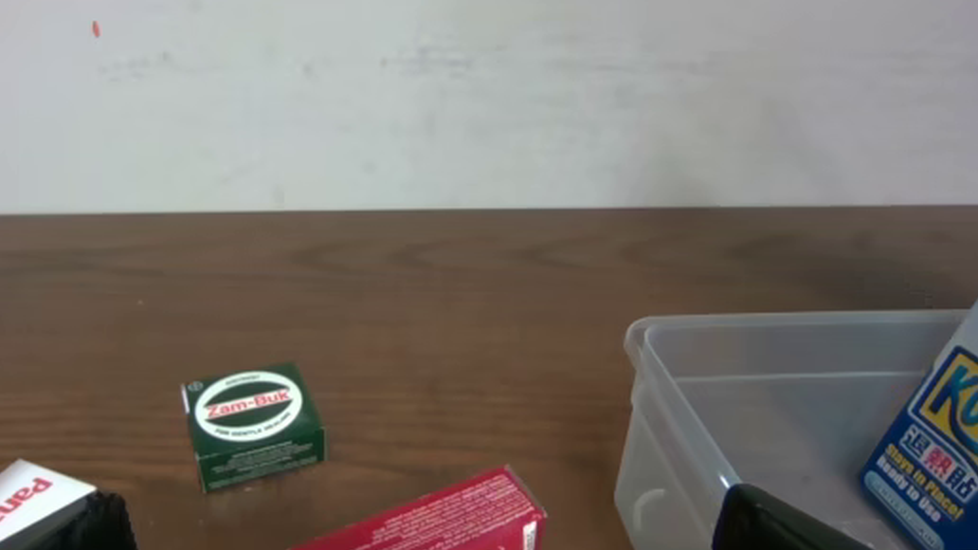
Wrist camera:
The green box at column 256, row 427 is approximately 6.2 cm in width.
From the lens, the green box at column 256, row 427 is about 31.3 cm away.
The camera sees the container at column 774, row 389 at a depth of 28.8 cm.
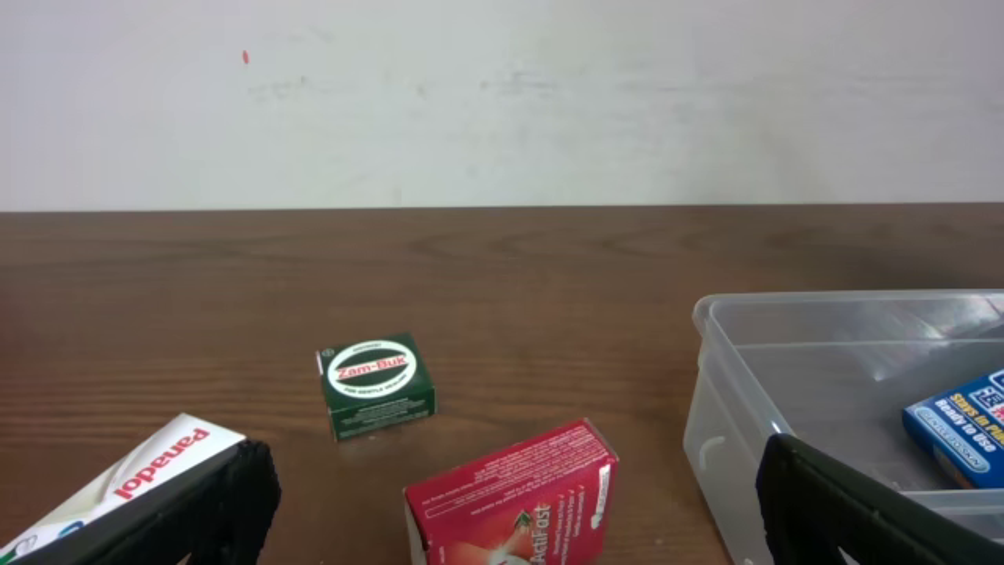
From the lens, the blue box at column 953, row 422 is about 28.4 cm away.
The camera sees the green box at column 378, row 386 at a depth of 31.3 cm.
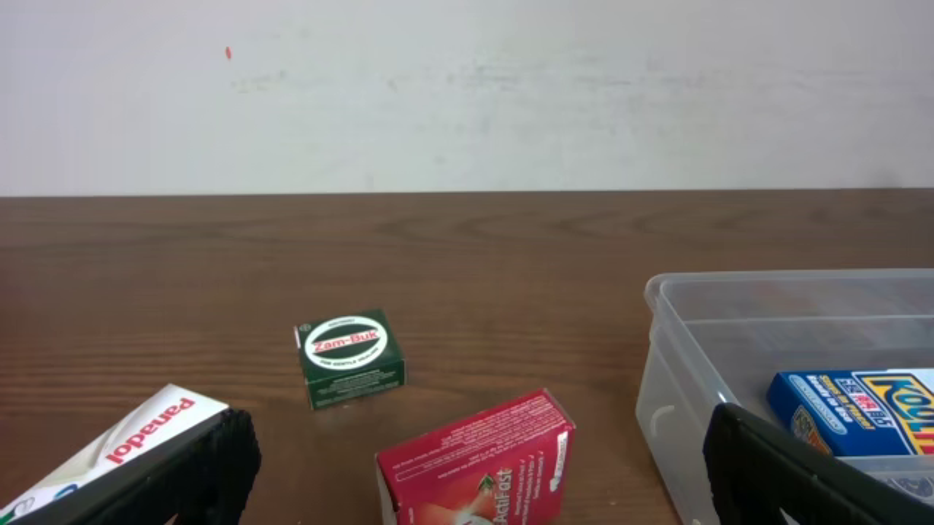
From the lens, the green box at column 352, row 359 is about 31.3 cm away.
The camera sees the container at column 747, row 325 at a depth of 28.7 cm.
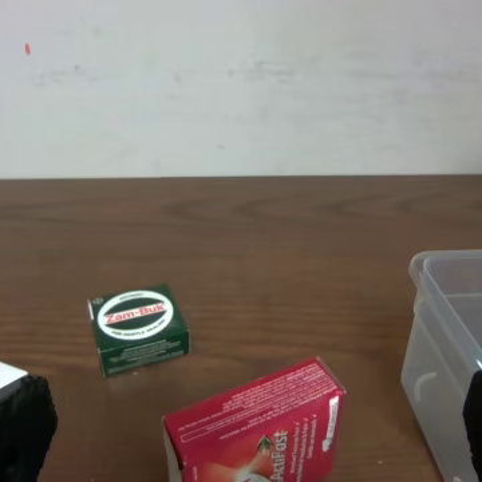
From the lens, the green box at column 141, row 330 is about 31.4 cm away.
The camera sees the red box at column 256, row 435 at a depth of 19.5 cm.
